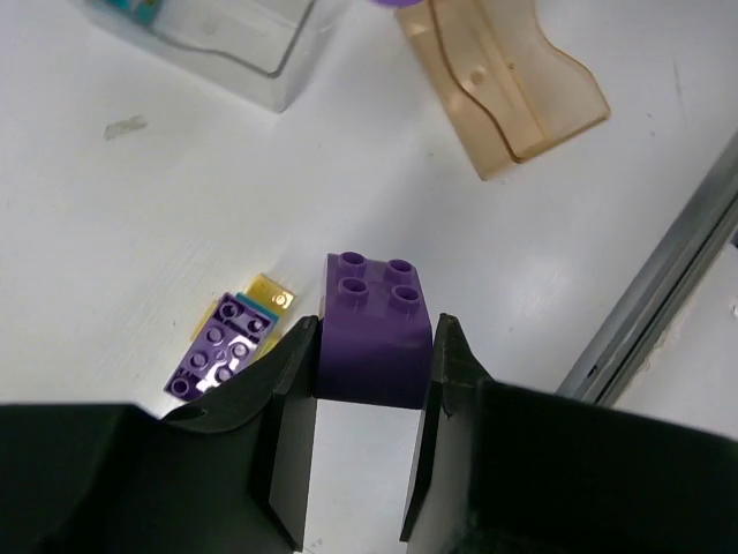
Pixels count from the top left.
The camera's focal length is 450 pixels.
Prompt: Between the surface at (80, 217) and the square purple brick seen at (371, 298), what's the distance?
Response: Approx. 28.0 centimeters

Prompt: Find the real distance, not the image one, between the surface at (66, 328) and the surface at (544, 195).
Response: Approx. 37.4 centimeters

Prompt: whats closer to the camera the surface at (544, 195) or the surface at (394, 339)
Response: The surface at (394, 339)

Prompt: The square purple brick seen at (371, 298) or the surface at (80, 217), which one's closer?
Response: The square purple brick seen at (371, 298)

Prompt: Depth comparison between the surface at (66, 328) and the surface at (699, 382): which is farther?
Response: The surface at (699, 382)

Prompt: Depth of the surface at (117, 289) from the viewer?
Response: Approx. 32.3 centimeters

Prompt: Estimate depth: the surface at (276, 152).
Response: Approx. 34.0 centimeters

